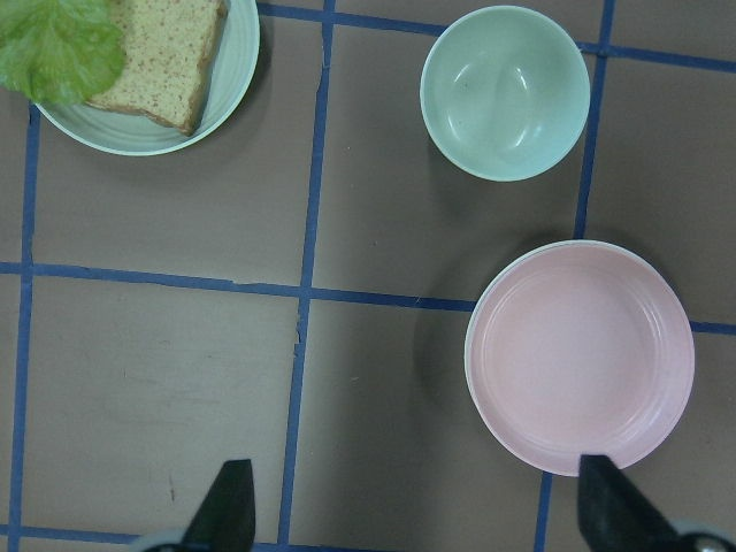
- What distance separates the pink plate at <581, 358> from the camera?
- Roughly 0.491 m.
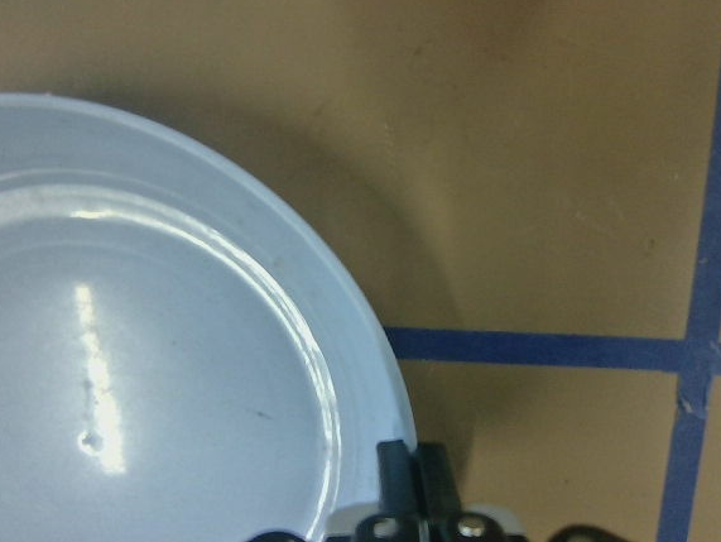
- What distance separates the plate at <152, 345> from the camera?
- Roughly 0.177 m.
